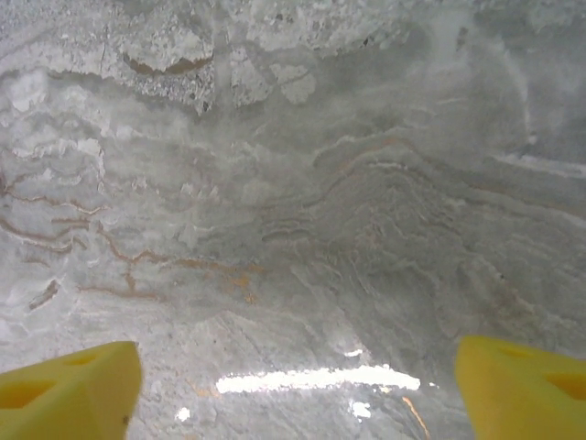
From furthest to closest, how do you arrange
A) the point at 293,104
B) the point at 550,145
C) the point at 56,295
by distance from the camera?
the point at 56,295 > the point at 293,104 > the point at 550,145

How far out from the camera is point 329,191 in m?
0.115

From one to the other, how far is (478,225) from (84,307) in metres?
0.159

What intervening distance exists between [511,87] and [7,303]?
22.6 cm

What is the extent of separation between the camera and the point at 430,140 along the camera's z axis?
0.104 metres

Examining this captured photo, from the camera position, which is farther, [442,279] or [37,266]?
[37,266]

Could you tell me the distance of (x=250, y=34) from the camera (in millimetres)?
120

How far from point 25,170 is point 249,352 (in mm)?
131

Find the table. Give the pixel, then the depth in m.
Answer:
(293, 183), 0.119 m

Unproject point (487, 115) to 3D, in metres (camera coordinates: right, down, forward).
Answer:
(0.054, -0.029, 0.099)

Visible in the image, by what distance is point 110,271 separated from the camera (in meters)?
0.149

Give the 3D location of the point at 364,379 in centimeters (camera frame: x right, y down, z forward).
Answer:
(2.3, 5.2, 11.7)

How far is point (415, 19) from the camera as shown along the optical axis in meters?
0.103

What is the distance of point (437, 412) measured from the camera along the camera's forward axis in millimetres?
110

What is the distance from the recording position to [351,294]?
0.116m

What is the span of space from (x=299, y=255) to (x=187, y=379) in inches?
2.77

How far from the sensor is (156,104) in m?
0.134

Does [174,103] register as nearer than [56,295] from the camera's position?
Yes
